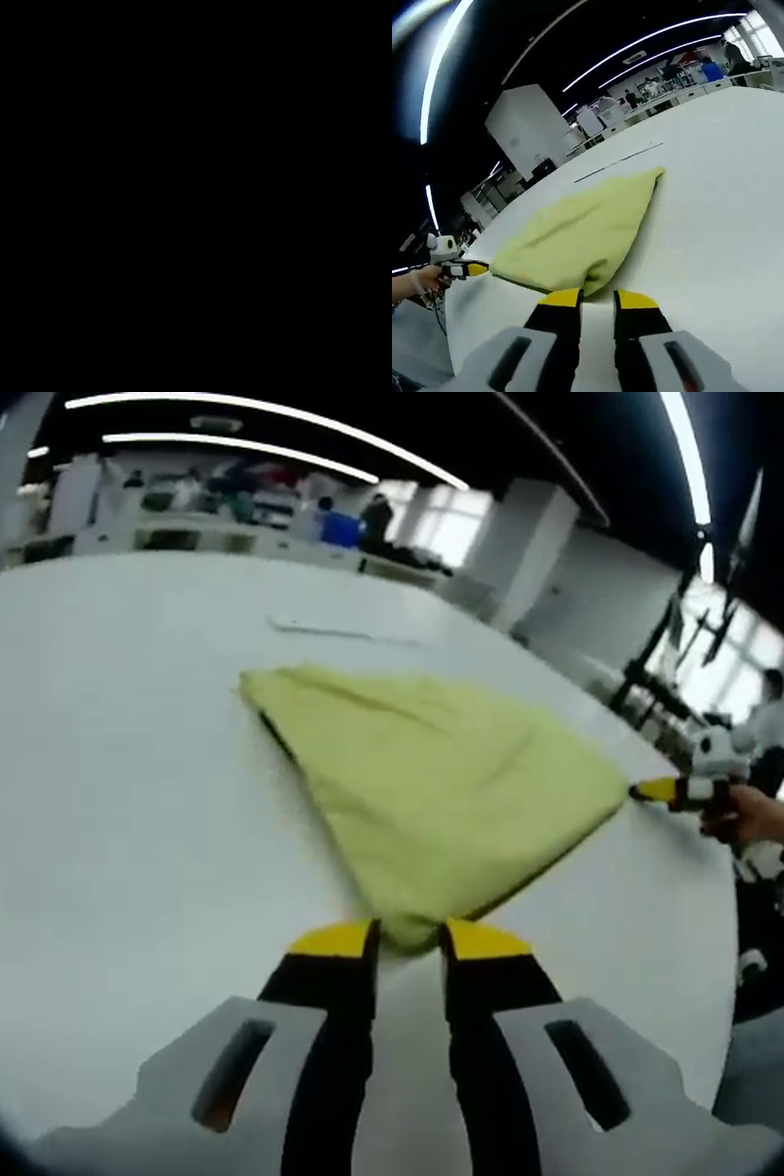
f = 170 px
### Depth of the garment @ (577, 233) from the viewer?
0.218 metres

### What's the camera's distance to the point at (613, 240)?
0.161 metres

### Need to know the nearer one: the point at (483, 188) or the point at (613, 273).
The point at (613, 273)

### How do the point at (609, 174) and the point at (710, 155) compare, which is closer to the camera?
The point at (710, 155)

### Which has the larger depth value, the point at (510, 267) or the point at (727, 185)?
The point at (510, 267)

### How far from the point at (727, 185) is the garment @ (577, 233)?
0.184 metres

